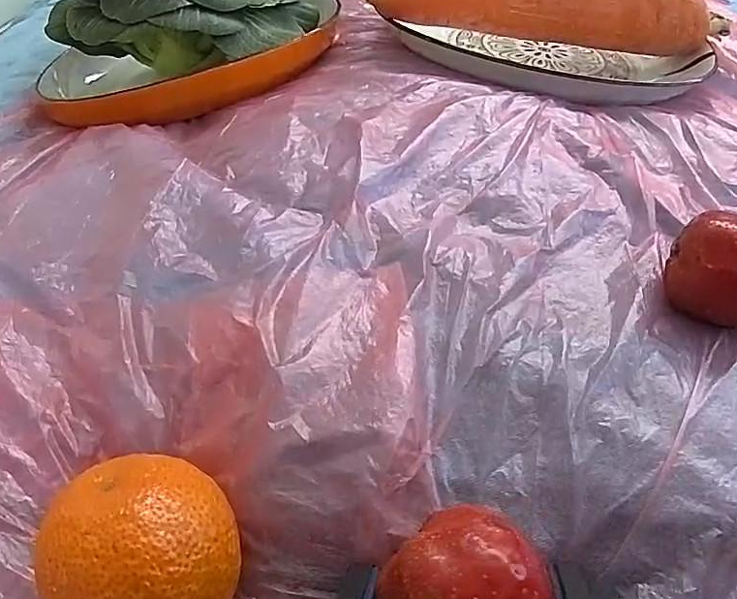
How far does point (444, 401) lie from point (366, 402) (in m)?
0.02

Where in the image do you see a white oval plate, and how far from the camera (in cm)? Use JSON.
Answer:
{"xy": [551, 68], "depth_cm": 25.0}

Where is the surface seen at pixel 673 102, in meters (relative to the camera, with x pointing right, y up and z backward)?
(0.141, 0.103, -0.252)

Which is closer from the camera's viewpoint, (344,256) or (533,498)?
(533,498)

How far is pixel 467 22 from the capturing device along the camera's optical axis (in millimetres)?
268

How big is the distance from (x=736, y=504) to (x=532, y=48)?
9.01 inches

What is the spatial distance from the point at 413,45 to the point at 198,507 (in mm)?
237

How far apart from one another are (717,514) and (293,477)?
95 mm

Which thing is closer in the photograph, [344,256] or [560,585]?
[560,585]

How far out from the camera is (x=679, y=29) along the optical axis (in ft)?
0.89

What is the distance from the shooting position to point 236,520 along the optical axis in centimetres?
11.8

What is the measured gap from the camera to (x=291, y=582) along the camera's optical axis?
0.11 m

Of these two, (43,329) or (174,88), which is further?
(174,88)

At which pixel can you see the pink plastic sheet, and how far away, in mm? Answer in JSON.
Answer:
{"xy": [454, 257], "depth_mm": 163}

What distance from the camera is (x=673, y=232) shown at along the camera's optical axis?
0.577ft

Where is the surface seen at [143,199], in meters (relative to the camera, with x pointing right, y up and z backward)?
(-0.075, 0.036, -0.188)

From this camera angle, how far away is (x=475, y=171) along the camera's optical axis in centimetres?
19.4

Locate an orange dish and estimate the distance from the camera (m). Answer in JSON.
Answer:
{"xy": [86, 108], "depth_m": 0.247}

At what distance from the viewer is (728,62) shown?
0.28 meters

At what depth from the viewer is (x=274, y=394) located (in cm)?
13.3

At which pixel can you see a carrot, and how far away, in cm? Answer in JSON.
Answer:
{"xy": [540, 5], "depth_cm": 26.4}

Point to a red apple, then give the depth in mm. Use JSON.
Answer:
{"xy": [467, 596], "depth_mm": 87}
